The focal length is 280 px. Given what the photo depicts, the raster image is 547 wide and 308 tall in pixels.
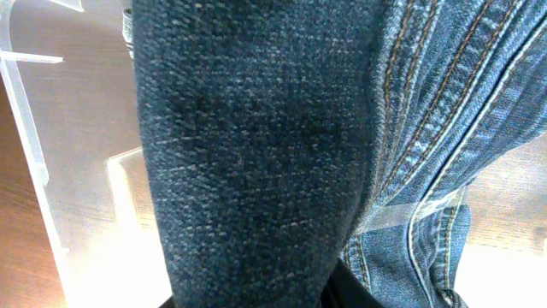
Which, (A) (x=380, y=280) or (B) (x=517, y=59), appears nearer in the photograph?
(B) (x=517, y=59)

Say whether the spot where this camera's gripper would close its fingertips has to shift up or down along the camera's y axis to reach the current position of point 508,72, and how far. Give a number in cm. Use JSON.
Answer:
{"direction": "up", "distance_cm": 8.6}

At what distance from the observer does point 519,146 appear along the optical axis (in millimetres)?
192

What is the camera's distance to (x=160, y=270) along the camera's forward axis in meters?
0.318

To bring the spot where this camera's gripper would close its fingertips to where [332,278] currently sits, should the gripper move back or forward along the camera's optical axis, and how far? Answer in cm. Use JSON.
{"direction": "back", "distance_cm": 2.9}

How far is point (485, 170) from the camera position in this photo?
7.94 inches

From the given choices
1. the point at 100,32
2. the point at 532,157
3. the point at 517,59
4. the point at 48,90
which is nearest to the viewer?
the point at 517,59

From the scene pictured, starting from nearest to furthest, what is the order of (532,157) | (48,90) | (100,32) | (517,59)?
1. (517,59)
2. (532,157)
3. (100,32)
4. (48,90)

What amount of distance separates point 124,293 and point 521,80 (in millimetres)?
442

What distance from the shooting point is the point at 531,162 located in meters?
0.193

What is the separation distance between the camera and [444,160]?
189mm

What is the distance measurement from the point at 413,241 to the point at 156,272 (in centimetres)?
27.6

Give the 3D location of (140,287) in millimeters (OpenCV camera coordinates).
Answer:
(-163, 160, 333)

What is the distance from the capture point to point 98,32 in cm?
27.3

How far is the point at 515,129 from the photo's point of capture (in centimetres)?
18.4

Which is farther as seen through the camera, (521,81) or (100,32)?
(100,32)

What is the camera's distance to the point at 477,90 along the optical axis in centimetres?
17.5

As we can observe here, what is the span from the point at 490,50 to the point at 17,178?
0.508 meters

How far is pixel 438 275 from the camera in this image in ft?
0.732

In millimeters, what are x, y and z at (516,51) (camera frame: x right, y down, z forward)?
(149, -64, 170)

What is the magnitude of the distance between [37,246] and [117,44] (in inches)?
11.98

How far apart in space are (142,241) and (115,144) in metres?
0.114

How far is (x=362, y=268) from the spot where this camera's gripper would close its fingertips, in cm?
15.0

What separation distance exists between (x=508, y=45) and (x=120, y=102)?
1.063 feet

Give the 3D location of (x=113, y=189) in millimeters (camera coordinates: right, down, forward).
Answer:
(-183, 39, 312)

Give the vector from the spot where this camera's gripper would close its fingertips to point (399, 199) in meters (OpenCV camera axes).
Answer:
(0.092, -0.001, 0.107)

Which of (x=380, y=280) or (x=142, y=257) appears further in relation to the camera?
(x=142, y=257)
